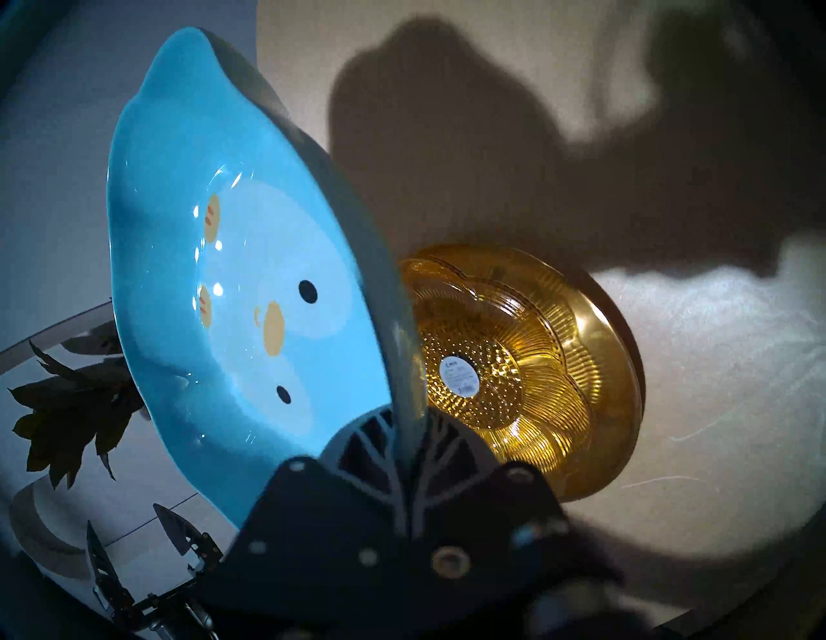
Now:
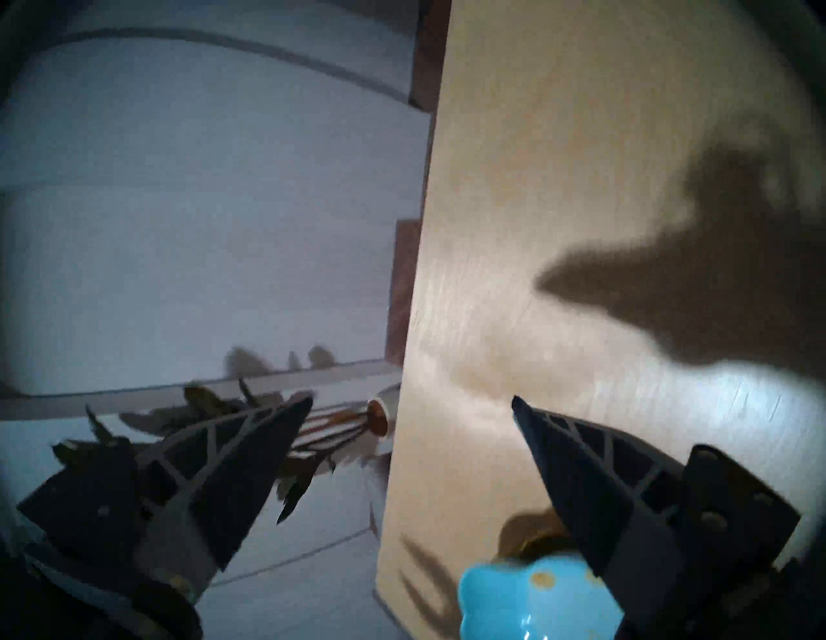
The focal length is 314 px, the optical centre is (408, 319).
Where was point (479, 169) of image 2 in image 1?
out of view
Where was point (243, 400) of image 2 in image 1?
hidden
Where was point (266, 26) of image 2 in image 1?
out of view
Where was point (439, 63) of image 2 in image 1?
out of view
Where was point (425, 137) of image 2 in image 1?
out of view
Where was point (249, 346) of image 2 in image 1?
hidden
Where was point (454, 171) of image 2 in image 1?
out of view
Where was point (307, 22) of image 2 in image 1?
out of view
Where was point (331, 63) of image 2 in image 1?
out of view
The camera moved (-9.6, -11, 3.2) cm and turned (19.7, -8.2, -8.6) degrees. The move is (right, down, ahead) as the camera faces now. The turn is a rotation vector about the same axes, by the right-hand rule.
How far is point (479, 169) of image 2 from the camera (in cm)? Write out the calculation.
Same point in image 1: out of view, so can't triangulate
Depth ≈ 28.8 cm
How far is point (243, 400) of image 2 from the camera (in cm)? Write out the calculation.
Same point in image 1: hidden, so can't triangulate
Depth ≈ 122.6 cm
